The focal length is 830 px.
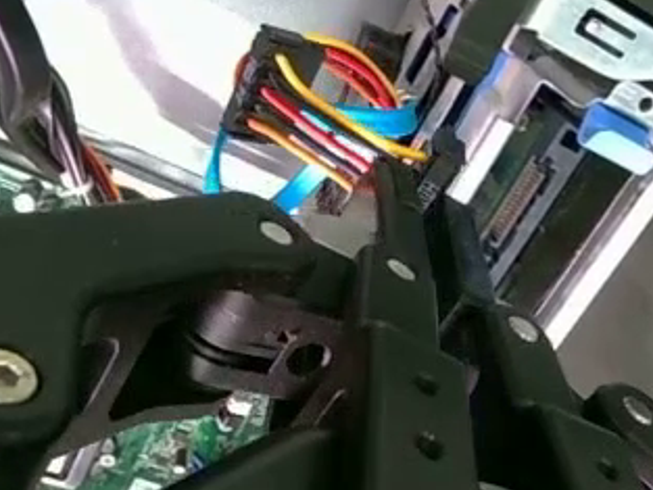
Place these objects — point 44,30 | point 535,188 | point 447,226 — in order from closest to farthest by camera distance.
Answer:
point 447,226 → point 535,188 → point 44,30

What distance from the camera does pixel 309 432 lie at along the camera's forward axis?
88 mm

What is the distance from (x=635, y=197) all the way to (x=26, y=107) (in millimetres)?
154

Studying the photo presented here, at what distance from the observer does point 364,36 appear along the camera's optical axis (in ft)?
0.946

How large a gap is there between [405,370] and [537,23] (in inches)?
3.53

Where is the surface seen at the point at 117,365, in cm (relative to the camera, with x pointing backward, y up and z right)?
(-9.5, -1.4, -2.4)

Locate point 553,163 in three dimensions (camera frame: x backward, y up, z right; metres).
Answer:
(-0.187, 0.018, 0.052)

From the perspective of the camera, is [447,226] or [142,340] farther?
[447,226]

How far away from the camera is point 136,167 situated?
33.7 centimetres

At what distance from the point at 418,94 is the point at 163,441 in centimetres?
21.3

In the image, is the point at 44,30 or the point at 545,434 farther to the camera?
the point at 44,30

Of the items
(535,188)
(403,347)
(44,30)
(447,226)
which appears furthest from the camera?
(44,30)

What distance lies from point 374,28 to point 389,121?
0.077m

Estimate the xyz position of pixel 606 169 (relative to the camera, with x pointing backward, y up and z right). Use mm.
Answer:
(-187, 17, 64)

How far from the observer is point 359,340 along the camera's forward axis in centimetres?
9.9

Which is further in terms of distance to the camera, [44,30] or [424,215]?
[44,30]

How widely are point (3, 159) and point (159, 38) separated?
0.076 m

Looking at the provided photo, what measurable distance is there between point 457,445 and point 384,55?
221mm

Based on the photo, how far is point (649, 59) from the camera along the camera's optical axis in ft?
0.523

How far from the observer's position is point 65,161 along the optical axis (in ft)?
0.840

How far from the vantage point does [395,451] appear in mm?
79

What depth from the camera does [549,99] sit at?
19.4 centimetres

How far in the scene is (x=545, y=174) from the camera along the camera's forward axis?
18.8cm
